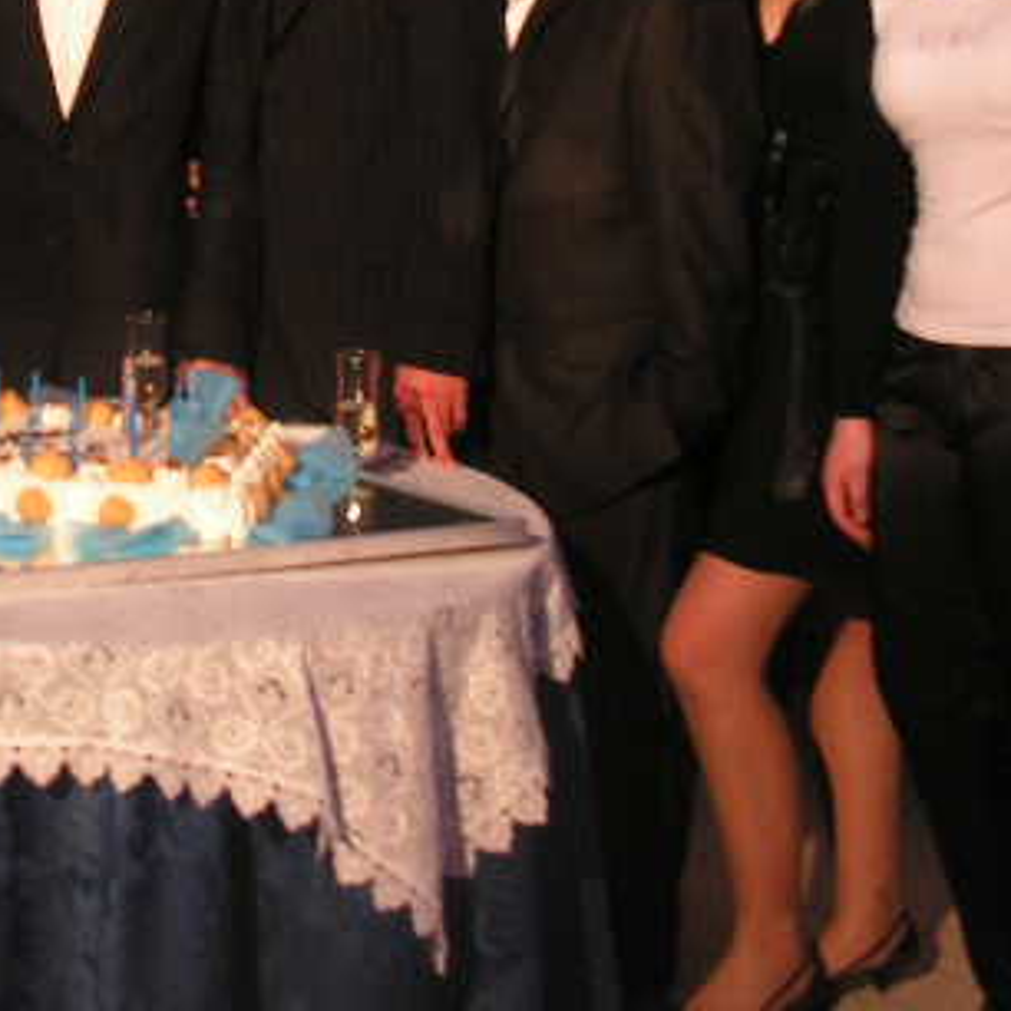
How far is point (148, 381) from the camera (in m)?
3.359
